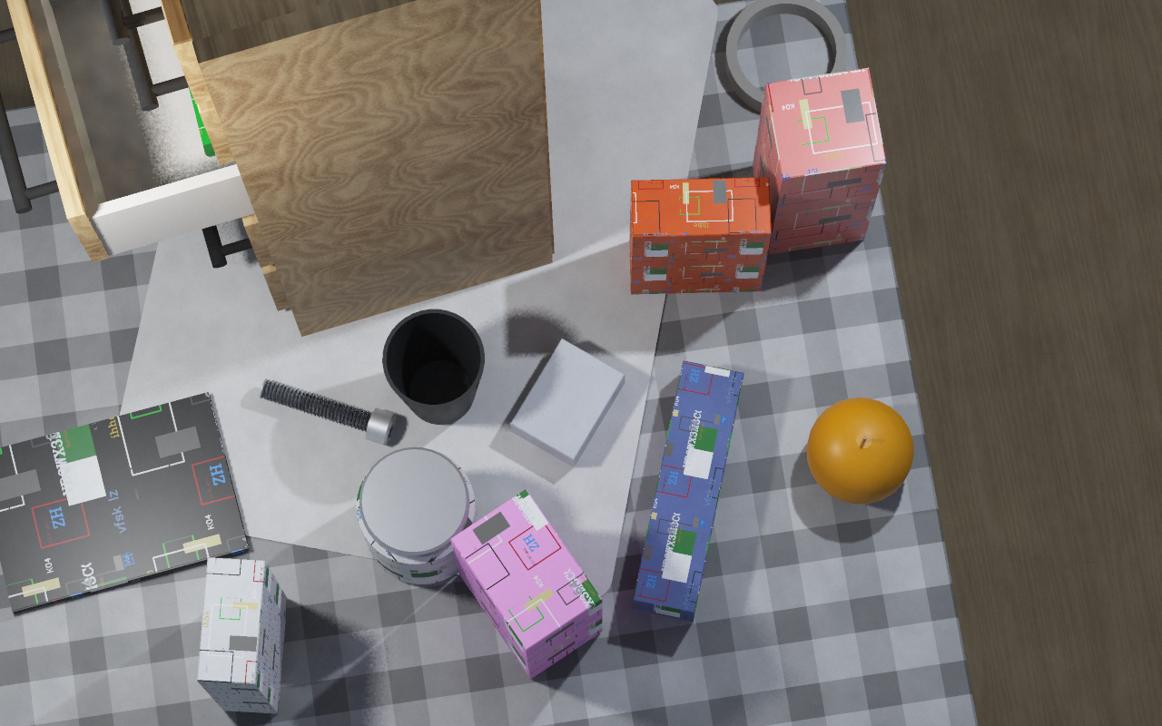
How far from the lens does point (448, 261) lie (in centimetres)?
240.4

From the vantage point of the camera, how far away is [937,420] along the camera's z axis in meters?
3.340

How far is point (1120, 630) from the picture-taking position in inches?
129.51

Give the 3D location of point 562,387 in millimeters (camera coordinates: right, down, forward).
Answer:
(-14, 18, 2443)

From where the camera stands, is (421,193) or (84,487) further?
(84,487)

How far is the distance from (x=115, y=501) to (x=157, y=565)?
0.192ft

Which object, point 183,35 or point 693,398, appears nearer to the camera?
point 183,35

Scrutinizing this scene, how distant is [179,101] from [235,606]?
350 millimetres

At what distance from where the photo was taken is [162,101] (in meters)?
2.242

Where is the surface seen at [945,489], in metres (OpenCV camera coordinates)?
(0.369, 0.128, 3.323)

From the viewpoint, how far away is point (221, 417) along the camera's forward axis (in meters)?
2.470

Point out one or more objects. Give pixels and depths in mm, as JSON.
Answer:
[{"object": "cup", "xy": [434, 364], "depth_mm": 2474}, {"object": "box", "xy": [687, 491], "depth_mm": 2414}]

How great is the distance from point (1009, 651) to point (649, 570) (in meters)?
0.972

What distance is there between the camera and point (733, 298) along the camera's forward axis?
249.0cm

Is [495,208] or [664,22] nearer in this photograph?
[495,208]

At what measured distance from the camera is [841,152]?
230.3cm

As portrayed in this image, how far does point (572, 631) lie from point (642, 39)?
0.488 m

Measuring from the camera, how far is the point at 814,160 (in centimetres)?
230.2
